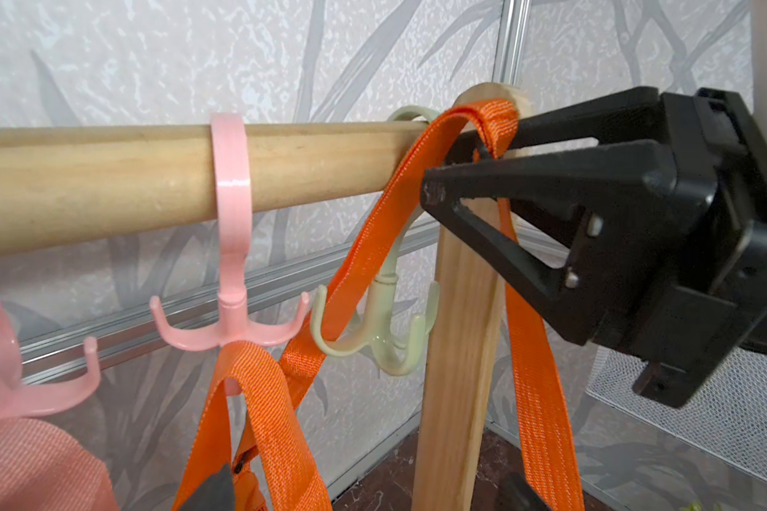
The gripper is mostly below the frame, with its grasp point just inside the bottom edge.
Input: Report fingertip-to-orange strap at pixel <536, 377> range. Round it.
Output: 4 inches
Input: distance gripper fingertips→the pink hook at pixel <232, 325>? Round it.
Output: 4 inches
